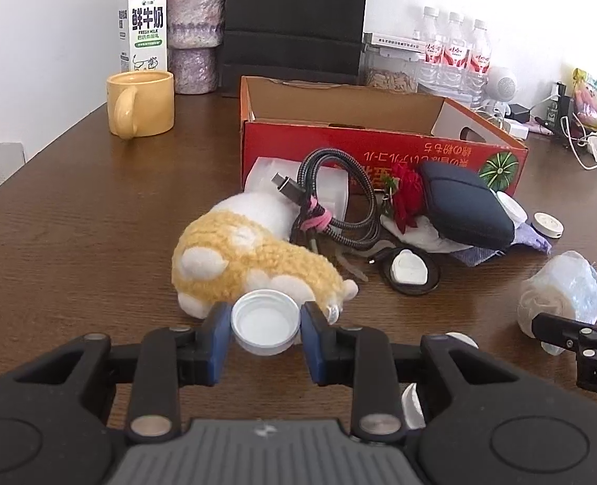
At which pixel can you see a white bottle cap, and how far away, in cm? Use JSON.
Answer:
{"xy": [264, 327], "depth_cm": 13.3}

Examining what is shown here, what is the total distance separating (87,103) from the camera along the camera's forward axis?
781 mm

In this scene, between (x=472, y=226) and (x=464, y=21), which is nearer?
(x=472, y=226)

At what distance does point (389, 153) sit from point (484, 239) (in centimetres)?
14.6

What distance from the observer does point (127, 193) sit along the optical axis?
0.35m

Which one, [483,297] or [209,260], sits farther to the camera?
[483,297]

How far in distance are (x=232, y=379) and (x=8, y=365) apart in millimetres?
136

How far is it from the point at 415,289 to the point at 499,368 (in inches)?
7.86

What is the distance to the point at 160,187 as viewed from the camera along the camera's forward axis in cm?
37.2

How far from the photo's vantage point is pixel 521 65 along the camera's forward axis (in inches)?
30.35

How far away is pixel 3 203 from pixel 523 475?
0.43 m

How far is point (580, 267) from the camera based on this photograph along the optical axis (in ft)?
0.73

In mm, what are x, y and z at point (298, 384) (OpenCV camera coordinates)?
(1, 78, 205)

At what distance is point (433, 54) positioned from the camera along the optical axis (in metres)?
0.72

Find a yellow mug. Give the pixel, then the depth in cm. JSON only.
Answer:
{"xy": [139, 104], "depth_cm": 45.1}

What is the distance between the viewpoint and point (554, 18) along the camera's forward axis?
69.8 cm

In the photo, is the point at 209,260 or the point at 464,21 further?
the point at 464,21

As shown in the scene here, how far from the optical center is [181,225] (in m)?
0.32

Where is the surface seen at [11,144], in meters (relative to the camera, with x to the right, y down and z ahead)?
(-0.764, -0.252, 0.814)
